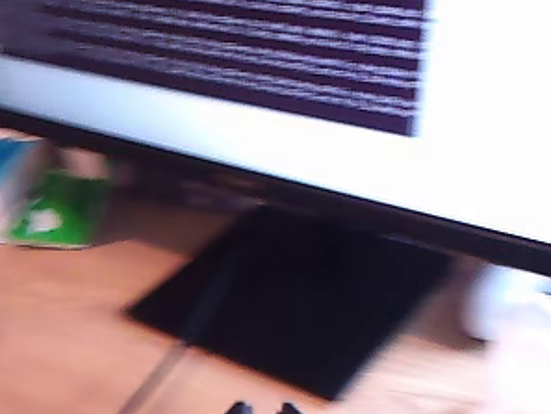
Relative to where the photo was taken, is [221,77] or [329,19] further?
[221,77]

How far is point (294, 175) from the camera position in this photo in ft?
1.69

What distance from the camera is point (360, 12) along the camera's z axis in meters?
0.45

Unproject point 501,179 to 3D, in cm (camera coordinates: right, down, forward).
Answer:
(11.5, -1.4, 43.7)

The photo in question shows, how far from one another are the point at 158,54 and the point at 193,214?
0.769 feet

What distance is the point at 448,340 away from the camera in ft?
1.89

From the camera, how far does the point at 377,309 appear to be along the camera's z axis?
0.60 meters

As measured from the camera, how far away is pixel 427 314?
60.2 centimetres

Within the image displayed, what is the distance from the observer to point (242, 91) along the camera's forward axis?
514 millimetres

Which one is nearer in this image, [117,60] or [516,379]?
[516,379]

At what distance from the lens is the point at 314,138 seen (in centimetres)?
49.7

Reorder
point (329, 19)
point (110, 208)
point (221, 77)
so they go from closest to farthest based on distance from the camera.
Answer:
point (329, 19)
point (221, 77)
point (110, 208)

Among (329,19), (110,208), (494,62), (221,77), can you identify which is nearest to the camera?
(494,62)

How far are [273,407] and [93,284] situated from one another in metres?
0.21

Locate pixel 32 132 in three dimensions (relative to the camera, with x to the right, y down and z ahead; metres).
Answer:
(-0.189, -0.058, 0.653)

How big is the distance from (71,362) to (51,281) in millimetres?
111

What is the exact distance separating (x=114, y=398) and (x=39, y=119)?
22.7 cm

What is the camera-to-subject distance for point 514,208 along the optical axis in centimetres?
43.9

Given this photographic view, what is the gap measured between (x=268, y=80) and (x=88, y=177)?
35.5 cm

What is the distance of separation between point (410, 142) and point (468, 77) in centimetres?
5.0

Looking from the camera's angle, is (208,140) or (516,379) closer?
(516,379)

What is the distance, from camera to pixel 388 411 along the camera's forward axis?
51.8 centimetres

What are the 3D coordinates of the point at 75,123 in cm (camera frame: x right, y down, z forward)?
(-14.7, -6.1, 61.8)
